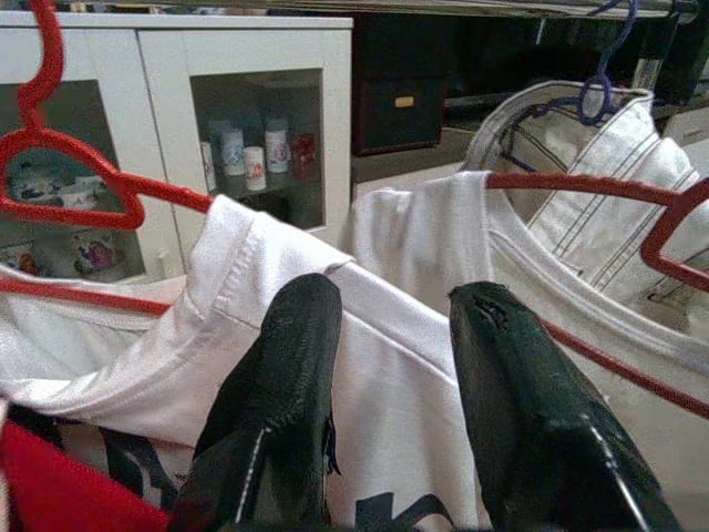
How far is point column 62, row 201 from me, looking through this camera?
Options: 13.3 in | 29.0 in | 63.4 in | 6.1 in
29.0 in
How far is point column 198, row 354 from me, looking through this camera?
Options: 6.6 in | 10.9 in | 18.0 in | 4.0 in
6.6 in
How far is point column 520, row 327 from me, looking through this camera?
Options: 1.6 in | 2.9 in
2.9 in
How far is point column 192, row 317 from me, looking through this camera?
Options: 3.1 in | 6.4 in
6.4 in
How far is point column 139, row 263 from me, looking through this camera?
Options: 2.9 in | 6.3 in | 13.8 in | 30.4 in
30.4 in
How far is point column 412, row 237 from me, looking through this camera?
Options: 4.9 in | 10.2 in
10.2 in
